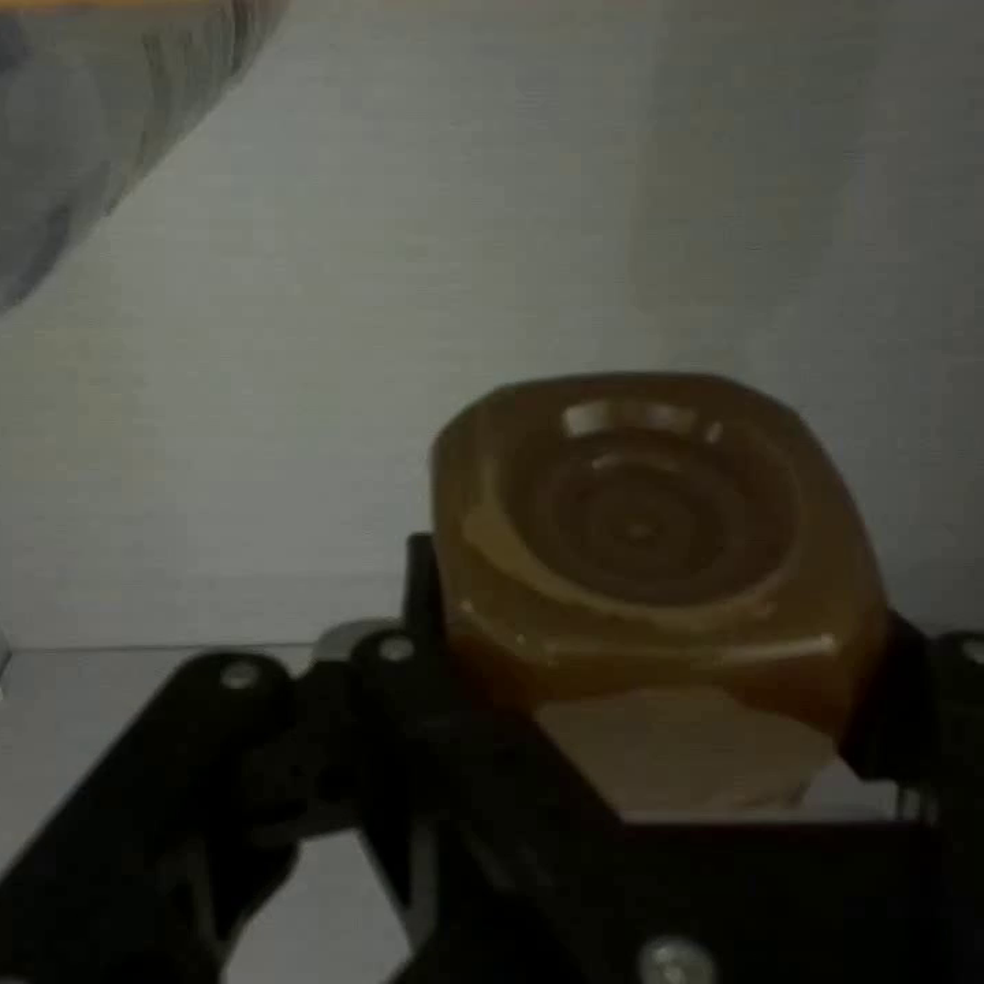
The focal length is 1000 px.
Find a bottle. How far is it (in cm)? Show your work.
Location: (667, 612)
Endpoints: (448, 622), (876, 567)
Span in pixels = sqrt((876 - 448)^2 + (622 - 567)^2) = 432 px
Physical span ≈ 5.7 cm
Distance from the camera = focal length * physical span / span in pixels = 1000 * 5.7 / 432 = 13.2 cm
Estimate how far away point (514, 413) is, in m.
0.153
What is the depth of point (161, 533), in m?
0.489
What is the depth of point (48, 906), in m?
0.082
